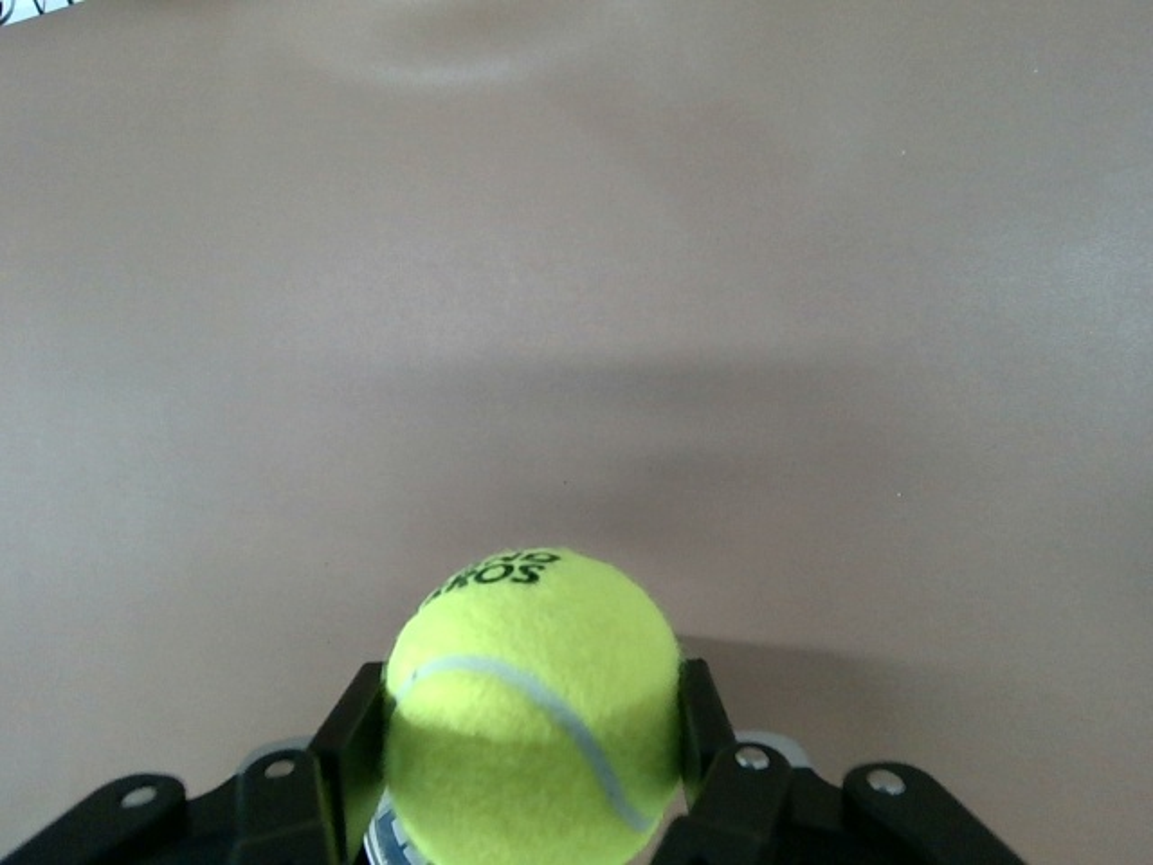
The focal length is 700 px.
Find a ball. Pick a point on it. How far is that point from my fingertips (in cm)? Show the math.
Where the fingertips would meet: at (535, 689), depth ≈ 16.4 cm
Ball: at (534, 671), depth ≈ 12.8 cm
Forward = object depth − fingertip depth = 12.8 − 16.4 = -3.6 cm
Right of the fingertips ≈ 0.2 cm
Down from the fingertips ≈ -1.6 cm
Distance = √(forward² + right² + down²) = √((-3.6)² + 0.2² + (-1.6)²) = 3.9 cm
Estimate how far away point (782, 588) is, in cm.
42.6
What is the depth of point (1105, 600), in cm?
35.5
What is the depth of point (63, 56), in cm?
64.7
